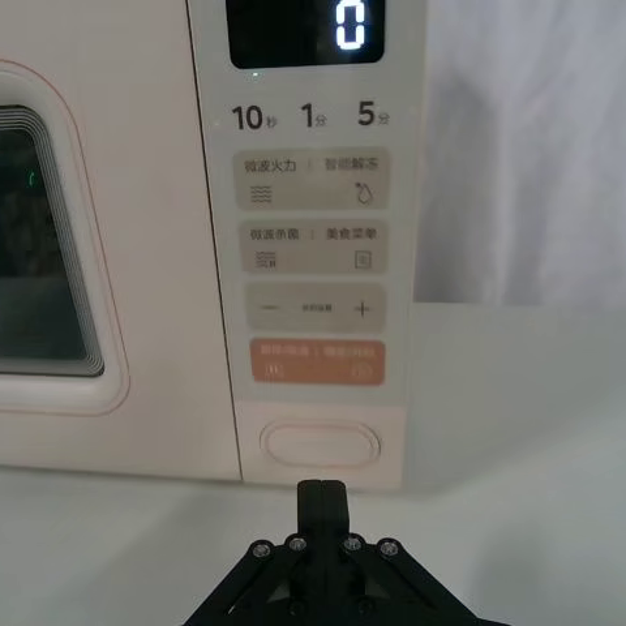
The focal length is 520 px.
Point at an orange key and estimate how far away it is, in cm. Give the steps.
Position in the image: (318, 363)
Edge pixels: (251, 359), (383, 363)
Apparent size = √((383 - 251)² + (363 - 359)²) = 132 px
Real size ≈ 5.8 cm
Depth = focal length × real size / apparent size = 520 × 5.8 / 132 = 22.8 cm
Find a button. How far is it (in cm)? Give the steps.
Position in the image: (321, 444)
Edge pixels: (261, 444), (378, 444)
Apparent size = 378 - 261 = 117 px
Real size ≈ 5.7 cm
Depth = focal length × real size / apparent size = 520 × 5.7 / 117 = 25.3 cm
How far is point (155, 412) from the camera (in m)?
0.253
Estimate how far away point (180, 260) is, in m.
0.214
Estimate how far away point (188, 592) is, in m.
0.226
